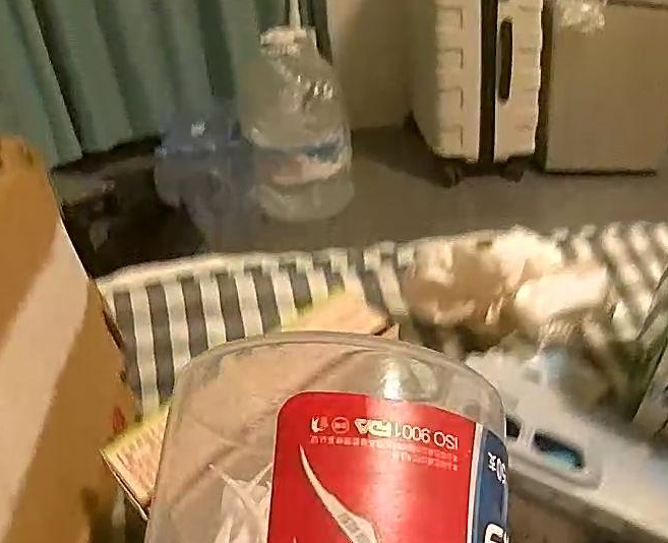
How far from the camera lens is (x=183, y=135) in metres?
1.49

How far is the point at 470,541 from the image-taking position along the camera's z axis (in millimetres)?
75

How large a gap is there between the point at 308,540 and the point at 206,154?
1.42 meters

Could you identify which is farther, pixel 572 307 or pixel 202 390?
pixel 572 307

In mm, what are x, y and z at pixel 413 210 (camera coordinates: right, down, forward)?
(191, -150, 1515)

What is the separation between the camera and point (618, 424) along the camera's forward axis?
8.65 inches

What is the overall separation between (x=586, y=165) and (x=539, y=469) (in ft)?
5.20

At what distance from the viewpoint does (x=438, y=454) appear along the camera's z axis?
7.9 centimetres

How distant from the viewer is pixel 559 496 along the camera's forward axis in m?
0.17

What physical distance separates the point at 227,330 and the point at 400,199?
128.7 cm

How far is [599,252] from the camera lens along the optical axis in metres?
0.32

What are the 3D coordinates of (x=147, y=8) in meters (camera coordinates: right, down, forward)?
(-0.531, -0.804, 1.696)

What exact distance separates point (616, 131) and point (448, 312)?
4.853 feet

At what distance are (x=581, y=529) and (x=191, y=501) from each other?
5.49 inches

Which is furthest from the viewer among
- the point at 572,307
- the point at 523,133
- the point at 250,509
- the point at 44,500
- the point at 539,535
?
the point at 523,133

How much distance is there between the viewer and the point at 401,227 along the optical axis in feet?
4.80

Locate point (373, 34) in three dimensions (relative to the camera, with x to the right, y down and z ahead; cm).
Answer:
(11.8, -70.4, 175.1)

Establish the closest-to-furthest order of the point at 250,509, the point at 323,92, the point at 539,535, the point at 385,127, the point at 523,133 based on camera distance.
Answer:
the point at 250,509, the point at 539,535, the point at 323,92, the point at 523,133, the point at 385,127

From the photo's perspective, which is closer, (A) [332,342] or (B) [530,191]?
(A) [332,342]

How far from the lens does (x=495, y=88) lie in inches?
57.11

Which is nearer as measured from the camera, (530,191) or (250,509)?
(250,509)

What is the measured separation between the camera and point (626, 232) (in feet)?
1.09

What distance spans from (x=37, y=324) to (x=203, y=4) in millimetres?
1770
